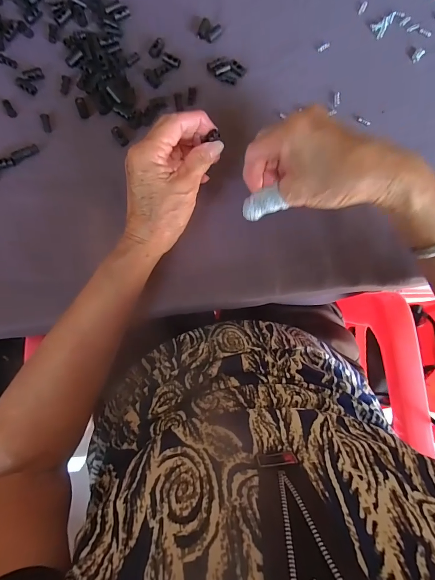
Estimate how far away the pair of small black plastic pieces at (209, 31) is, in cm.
34.0
